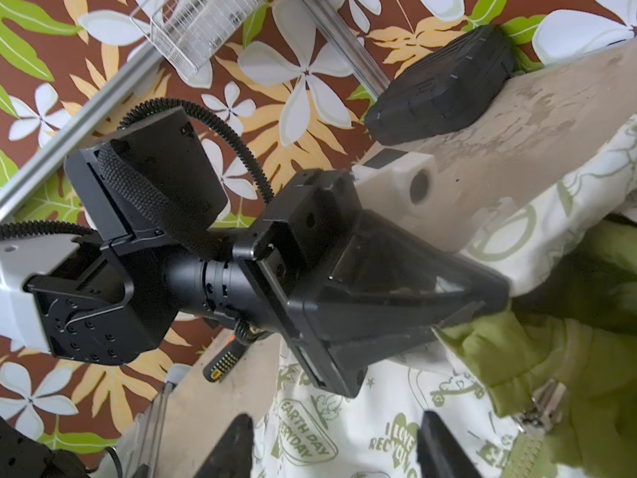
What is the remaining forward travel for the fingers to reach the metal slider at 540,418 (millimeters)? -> Approximately 19 mm.
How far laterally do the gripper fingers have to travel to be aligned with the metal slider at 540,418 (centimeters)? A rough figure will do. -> Right: 7 cm.
